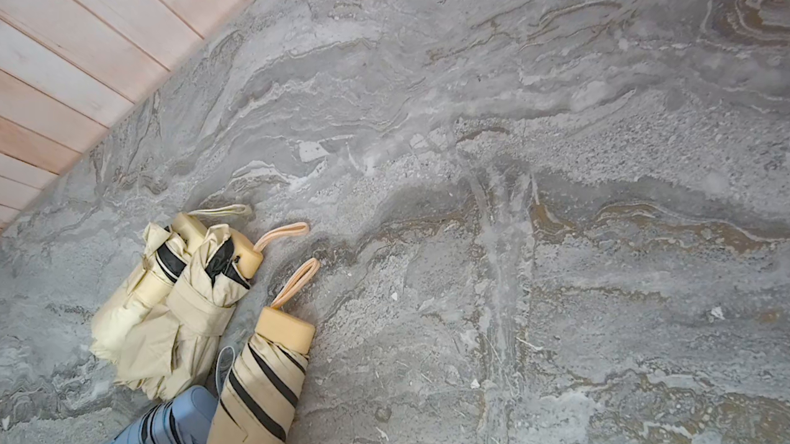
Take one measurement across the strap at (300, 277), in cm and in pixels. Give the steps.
True size ≈ 5.7 cm
Edge pixels: (271, 307), (317, 261)
Size in the image = √((317 - 271)² + (307 - 261)²) = 65 px
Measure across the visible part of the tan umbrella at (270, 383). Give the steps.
True size ≈ 6.1 cm
Edge pixels: (230, 371), (300, 392)
Size in the image = √((300 - 230)² + (392 - 371)²) = 73 px
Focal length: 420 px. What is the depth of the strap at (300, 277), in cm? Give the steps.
Depth = focal length · true size / size in the image = 420 · 5.7 / 65 = 36.8 cm
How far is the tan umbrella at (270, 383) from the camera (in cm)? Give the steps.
Depth = focal length · true size / size in the image = 420 · 6.1 / 73 = 35.1 cm
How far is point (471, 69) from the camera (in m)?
0.339
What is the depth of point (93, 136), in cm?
62.4
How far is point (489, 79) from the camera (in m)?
0.331
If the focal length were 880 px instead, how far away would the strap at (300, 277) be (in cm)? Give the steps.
Depth = focal length · true size / size in the image = 880 · 5.7 / 65 = 77.2 cm
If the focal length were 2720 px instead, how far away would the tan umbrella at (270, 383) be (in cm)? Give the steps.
Depth = focal length · true size / size in the image = 2720 · 6.1 / 73 = 227.3 cm
